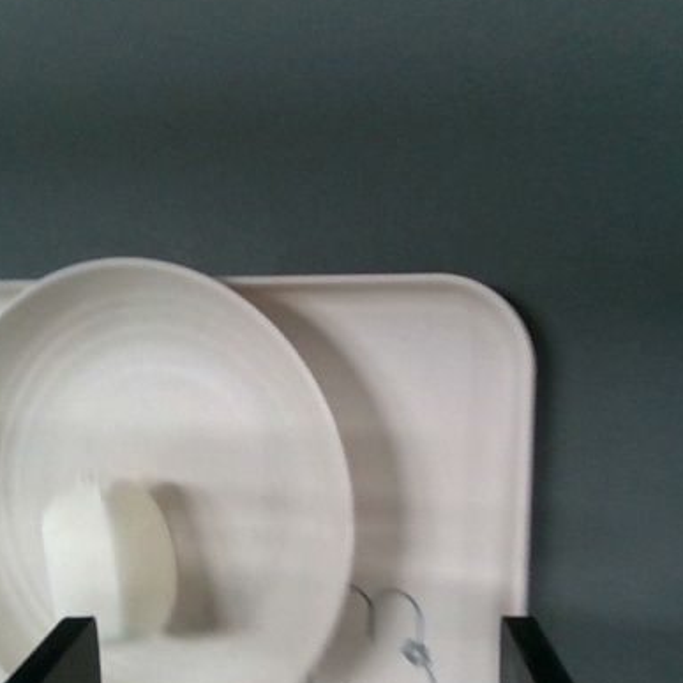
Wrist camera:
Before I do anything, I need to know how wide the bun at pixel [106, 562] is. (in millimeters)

60

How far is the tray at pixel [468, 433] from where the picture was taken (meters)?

0.26

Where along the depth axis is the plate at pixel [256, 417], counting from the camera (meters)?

0.29

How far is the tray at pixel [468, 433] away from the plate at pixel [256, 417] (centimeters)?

9

